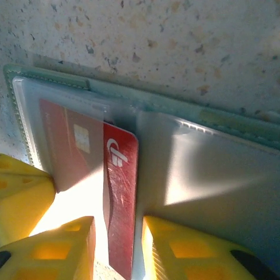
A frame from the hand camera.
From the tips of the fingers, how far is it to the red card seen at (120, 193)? approximately 1.5 cm
